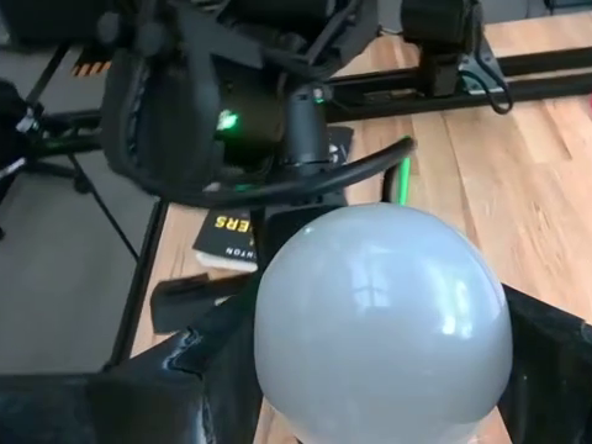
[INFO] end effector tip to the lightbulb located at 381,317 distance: 3.5 cm.
